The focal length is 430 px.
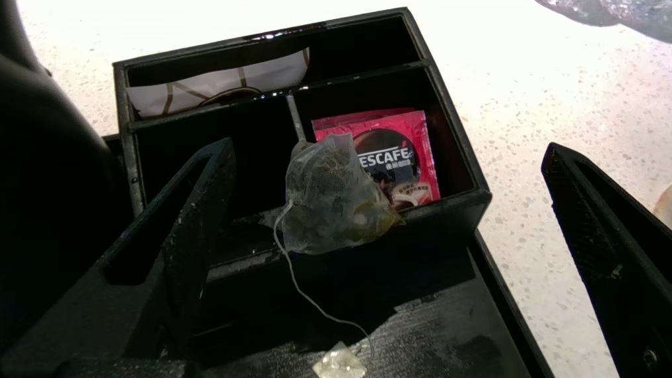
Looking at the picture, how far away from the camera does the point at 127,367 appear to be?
0.206ft

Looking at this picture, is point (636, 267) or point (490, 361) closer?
point (636, 267)

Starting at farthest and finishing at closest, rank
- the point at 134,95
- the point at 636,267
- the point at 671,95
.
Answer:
the point at 671,95 > the point at 134,95 > the point at 636,267

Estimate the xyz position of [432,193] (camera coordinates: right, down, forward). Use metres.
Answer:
(0.054, 0.002, 0.243)

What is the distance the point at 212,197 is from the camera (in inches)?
4.22

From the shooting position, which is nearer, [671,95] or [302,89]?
[302,89]

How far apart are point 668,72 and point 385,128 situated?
287mm

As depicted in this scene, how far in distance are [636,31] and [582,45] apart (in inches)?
2.38

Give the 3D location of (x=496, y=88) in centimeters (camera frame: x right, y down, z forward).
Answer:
(13.0, -8.2, 34.2)

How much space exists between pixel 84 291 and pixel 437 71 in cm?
20.3

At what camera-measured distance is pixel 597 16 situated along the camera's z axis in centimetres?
39.6

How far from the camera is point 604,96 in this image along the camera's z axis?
1.113ft

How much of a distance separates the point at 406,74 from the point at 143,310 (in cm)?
19.4

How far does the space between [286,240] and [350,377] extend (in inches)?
3.46

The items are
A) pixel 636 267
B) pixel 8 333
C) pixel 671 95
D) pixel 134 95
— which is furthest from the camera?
pixel 671 95

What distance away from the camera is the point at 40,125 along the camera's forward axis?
0.155 meters

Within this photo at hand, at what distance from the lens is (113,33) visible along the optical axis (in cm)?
36.8

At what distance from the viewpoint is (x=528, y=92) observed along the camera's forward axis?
34.2 centimetres

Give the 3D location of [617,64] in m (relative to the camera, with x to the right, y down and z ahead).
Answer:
(0.244, -0.108, 0.359)

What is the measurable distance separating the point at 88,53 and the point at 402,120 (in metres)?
0.274

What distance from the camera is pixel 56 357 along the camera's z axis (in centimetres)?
6.4

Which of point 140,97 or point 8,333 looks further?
point 140,97

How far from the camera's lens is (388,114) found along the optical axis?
0.247 metres
